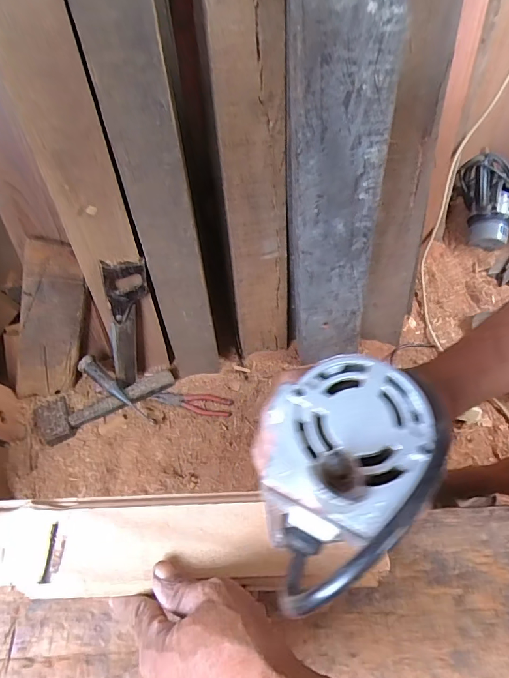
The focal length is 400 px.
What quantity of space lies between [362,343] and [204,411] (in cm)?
44.5

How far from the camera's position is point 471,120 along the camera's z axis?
41.36 inches

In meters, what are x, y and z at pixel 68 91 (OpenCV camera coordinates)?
(-0.270, -0.359, 0.577)

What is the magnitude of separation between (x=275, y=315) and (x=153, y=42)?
590 millimetres

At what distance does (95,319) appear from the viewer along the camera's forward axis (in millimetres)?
956

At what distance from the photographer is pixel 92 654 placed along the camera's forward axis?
30.6 cm

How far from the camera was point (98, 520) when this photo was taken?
1.038ft

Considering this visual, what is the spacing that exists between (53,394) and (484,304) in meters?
1.173

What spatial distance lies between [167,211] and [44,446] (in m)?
0.615

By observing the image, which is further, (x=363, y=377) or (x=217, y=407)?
(x=217, y=407)

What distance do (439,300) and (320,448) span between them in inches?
43.24

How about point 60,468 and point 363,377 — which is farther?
point 60,468

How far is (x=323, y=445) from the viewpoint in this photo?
0.577 feet

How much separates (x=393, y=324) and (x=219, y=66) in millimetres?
686

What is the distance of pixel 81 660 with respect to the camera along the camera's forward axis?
30.5cm

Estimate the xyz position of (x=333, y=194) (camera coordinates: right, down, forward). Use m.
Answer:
(0.138, -0.252, 0.694)

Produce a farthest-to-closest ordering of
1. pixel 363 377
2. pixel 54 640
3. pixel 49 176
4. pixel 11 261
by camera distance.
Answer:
pixel 11 261 > pixel 49 176 > pixel 54 640 > pixel 363 377

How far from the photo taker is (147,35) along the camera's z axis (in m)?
0.517

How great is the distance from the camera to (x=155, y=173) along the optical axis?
0.657 meters

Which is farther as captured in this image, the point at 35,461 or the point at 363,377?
the point at 35,461

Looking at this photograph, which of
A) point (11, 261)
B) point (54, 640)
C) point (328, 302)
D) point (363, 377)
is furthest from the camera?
point (11, 261)

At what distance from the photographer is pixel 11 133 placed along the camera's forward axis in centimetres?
70.4

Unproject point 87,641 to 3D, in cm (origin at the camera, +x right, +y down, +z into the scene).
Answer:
(-13.0, 23.5, 31.0)
